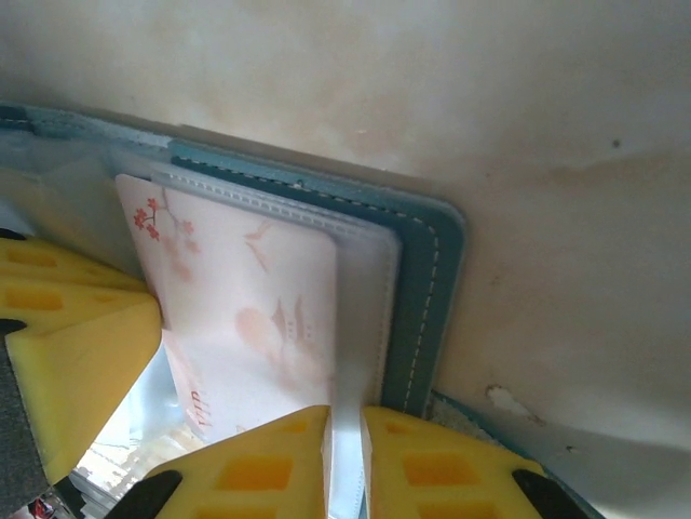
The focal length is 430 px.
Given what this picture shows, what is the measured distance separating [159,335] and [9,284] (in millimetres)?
34

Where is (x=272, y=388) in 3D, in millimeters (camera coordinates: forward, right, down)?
(103, -18, 30)

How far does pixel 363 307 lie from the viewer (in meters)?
0.078

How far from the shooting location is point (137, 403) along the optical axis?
13.3cm

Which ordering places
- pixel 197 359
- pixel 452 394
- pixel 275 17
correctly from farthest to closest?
pixel 197 359, pixel 452 394, pixel 275 17

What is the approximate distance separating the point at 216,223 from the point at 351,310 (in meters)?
0.032

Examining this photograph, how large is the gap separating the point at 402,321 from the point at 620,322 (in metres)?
0.034

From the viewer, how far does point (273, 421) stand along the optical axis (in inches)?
3.16

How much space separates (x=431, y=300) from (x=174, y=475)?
0.159 ft

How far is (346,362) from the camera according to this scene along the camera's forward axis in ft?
0.286

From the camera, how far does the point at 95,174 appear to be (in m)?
0.097

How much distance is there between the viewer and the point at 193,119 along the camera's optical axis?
0.079 meters

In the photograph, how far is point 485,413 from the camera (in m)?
0.084

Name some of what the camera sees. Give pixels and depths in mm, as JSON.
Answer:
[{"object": "blossom card", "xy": [249, 314], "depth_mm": 93}]

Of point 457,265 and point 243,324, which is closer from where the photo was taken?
point 457,265

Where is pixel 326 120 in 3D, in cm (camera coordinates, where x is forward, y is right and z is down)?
(6.7, -0.3, -2.3)

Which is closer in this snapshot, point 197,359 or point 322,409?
point 322,409

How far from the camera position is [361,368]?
86 mm
